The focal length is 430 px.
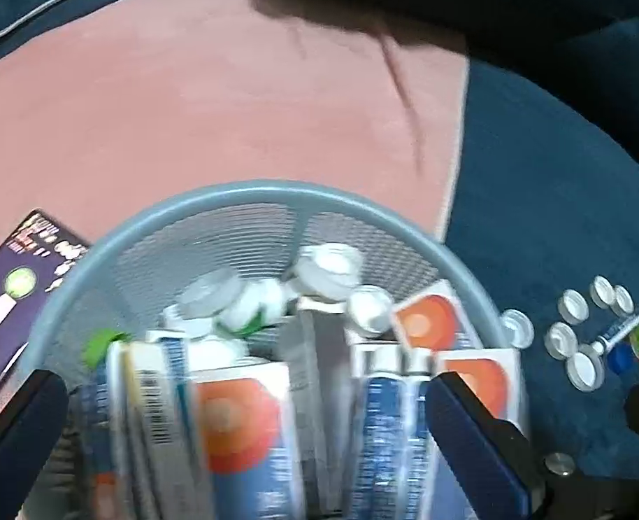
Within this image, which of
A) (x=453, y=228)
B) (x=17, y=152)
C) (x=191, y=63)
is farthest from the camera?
(x=191, y=63)

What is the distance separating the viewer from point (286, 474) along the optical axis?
14.6 centimetres

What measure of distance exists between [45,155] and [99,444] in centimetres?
25.4

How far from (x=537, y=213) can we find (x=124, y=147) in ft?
1.34

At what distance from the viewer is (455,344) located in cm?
20.9

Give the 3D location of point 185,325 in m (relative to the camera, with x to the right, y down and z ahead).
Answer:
(-0.078, 0.039, 0.244)

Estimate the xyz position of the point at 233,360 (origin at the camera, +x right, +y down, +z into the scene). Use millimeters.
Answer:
(-50, 59, 245)

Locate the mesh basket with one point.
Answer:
[140, 234]

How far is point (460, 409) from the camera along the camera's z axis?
9.4 cm

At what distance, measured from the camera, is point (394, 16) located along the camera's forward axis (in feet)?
1.79

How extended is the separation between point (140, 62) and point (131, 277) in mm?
285

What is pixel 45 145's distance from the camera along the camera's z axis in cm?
29.8

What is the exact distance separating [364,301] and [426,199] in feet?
0.55

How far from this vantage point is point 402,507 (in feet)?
0.50

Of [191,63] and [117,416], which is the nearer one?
[117,416]

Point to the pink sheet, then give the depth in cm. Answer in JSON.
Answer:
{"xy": [182, 87], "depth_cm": 38.0}

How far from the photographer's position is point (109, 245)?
201 millimetres

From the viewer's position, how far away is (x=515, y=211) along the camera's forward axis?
40.7 cm

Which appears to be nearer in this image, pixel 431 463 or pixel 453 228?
pixel 431 463
